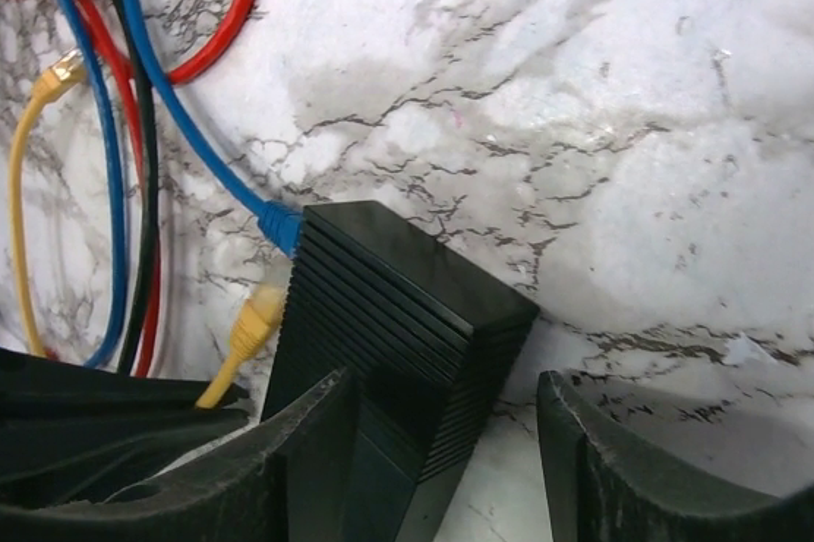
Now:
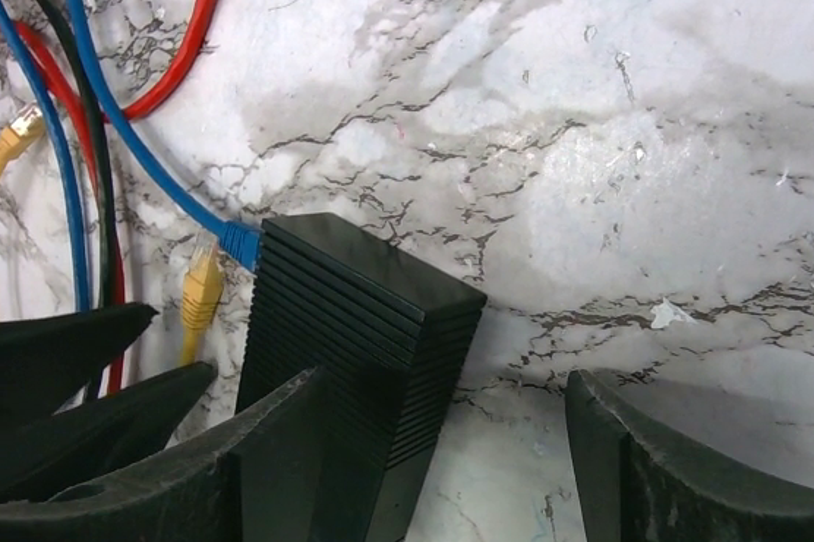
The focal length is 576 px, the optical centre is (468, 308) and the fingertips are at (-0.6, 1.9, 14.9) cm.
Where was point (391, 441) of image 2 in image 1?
[426, 455]
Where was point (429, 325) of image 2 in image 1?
[477, 338]
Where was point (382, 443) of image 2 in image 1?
[416, 455]
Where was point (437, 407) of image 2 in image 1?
[475, 421]
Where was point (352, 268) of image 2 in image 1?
[394, 268]
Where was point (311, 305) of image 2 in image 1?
[349, 303]
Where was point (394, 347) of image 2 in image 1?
[435, 358]
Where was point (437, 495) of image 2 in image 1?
[467, 508]
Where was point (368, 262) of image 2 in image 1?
[412, 258]
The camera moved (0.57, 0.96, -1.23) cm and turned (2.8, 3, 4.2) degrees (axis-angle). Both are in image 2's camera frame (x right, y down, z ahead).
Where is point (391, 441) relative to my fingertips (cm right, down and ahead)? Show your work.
Same point in image 1: (426, 455)
Lens distortion: small
Without the rotation = (426, 455) rotated by (-2.8, -3, -4.2) degrees = (407, 490)
Disparity in y = 490 − 441 = 49 px
Pixels from centre = 490 − 308 = 182 px
Depth = (focal length × move down − pixels from centre × move ahead) / disparity = (576 × 0.96 − 182 × (-1.23)) / 49 = (552.96 − (-223.86)) / 49 = 776.82 / 49 = 15.9 cm
Right of the camera = (x − centre x) × depth / focal length = (391 − 468) × 15.9 / 576 = -2.1 cm
Down from the camera = (y − centre y) × depth / focal length = (441 − 308) × 15.9 / 576 = 3.7 cm
From the fingertips = (right, down, depth) − fingertips = (-2.1, 3.7, 15.9) − (-0.6, 1.9, 14.9) = (-1.5, 1.8, 1.0) cm
Between the fingers? no
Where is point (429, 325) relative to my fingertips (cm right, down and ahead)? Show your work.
Same point in image 1: (477, 338)
Lens distortion: small
Without the rotation = (477, 338) rotated by (-2.8, -3, -4.2) degrees = (450, 367)
Disparity in y = 367 − 325 = 42 px
Pixels from centre = 367 − 308 = 59 px
Depth = (focal length × move down − pixels from centre × move ahead) / disparity = (576 × 0.96 − 59 × (-1.23)) / 42 = (552.96 − (-72.57)) / 42 = 625.53 / 42 = 14.9 cm
Right of the camera = (x − centre x) × depth / focal length = (429 − 468) × 14.9 / 576 = -1.0 cm
Down from the camera = (y − centre y) × depth / focal length = (325 − 308) × 14.9 / 576 = 0.4 cm
From the fingertips = (right, down, depth) − fingertips = (-1.0, 0.4, 14.9) − (-0.6, 1.9, 14.9) = (-0.4, -1.5, 0.0) cm
Between the fingers? maybe
